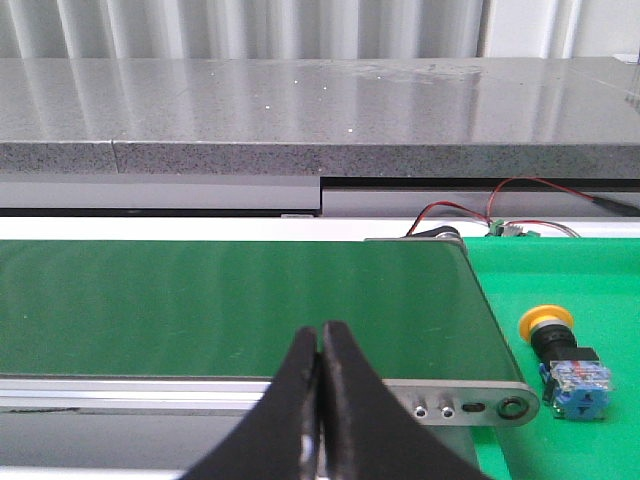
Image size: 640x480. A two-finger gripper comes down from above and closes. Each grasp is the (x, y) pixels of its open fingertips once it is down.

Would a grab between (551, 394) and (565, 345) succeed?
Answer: No

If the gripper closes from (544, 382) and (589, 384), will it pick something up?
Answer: No

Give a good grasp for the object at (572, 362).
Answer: [[509, 382], [624, 384]]

